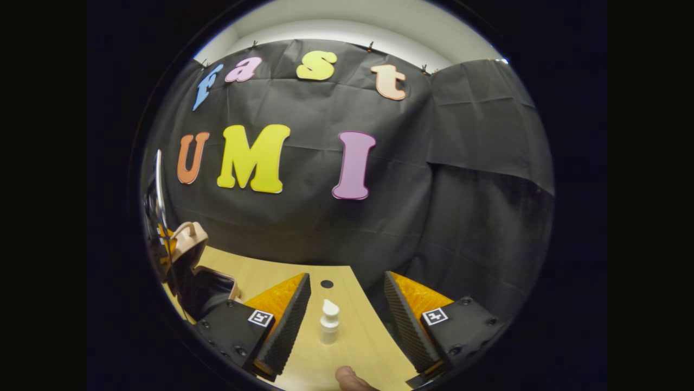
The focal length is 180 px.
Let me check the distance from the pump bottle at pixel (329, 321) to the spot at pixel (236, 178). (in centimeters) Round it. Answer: 69 cm.
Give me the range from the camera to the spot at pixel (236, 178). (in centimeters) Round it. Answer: 65 cm.
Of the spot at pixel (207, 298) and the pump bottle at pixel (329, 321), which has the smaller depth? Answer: The pump bottle at pixel (329, 321).
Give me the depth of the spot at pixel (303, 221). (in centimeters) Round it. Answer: 72 cm.
